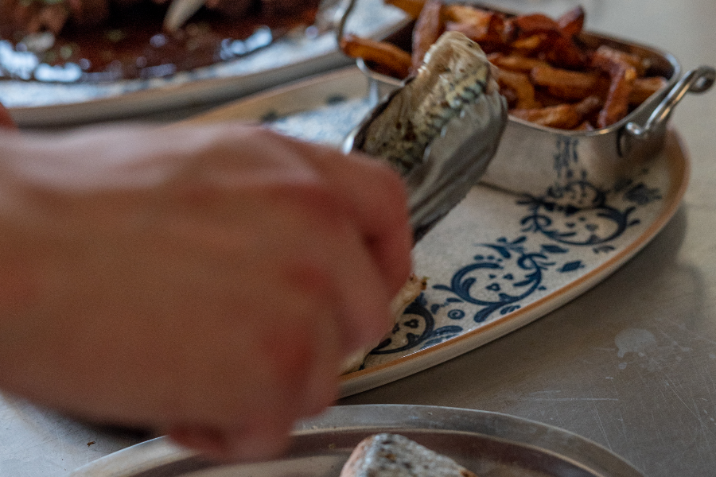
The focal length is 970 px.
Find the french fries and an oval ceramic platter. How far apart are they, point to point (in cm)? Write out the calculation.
French fries: at (379, 55), depth ≈ 57.4 cm
Oval ceramic platter: at (487, 234), depth ≈ 53.0 cm
Difference across the image ≈ 12.1 cm
Depth difference = 57.4 − 53.0 = 4.4 cm
Total distance = √(difference across the image² + depth difference²) = √(12.1² + 4.4²) = 12.9 cm
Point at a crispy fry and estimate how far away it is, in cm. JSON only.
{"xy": [560, 114], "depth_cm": 52.8}
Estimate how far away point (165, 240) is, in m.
0.259
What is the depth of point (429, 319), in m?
0.470
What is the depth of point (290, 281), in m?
0.263
